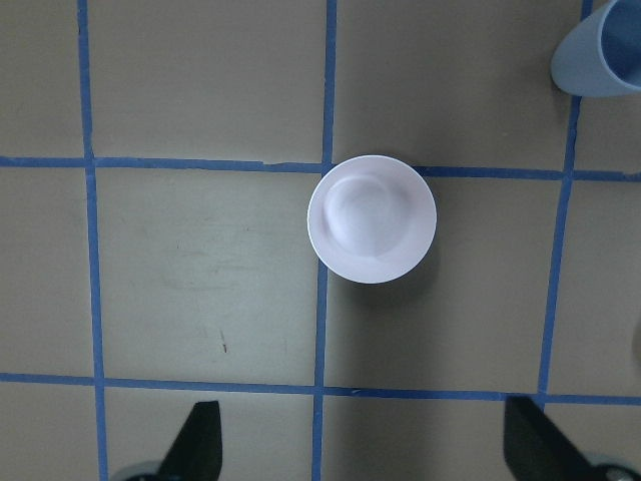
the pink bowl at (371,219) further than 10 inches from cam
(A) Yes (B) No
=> A
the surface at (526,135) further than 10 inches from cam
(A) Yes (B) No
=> A
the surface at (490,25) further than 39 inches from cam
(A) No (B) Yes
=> A
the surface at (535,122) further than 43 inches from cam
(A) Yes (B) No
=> B
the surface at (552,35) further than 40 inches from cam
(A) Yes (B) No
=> B
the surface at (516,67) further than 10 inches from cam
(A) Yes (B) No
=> A
